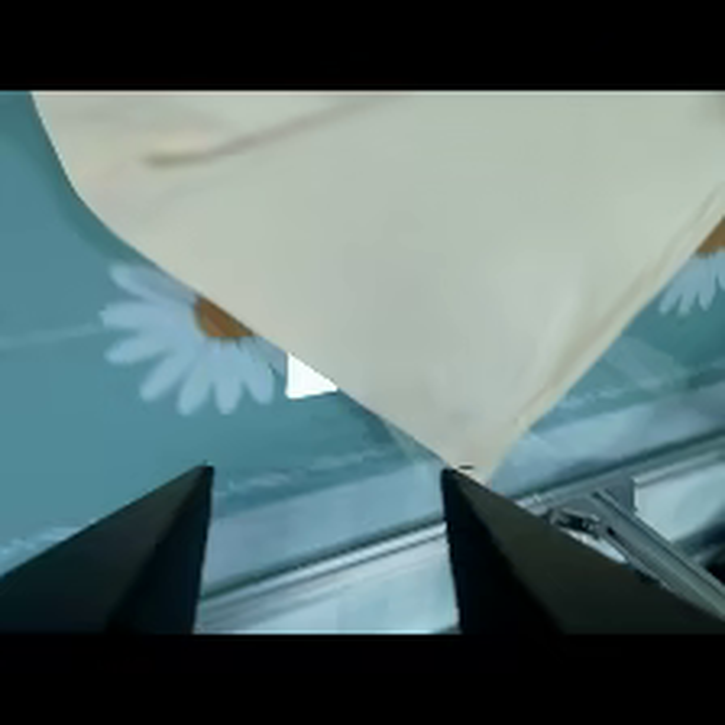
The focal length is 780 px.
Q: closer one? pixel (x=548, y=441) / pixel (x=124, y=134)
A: Pixel (x=124, y=134).
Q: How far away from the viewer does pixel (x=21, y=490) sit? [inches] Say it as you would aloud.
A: Fourteen inches.
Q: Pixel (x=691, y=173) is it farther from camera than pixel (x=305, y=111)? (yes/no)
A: Yes.
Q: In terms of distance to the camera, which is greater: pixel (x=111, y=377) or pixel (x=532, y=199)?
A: Pixel (x=532, y=199).
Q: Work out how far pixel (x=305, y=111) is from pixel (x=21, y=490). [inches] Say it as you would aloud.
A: Eight inches.
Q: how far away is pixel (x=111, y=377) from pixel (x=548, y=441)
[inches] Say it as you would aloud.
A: Twelve inches.
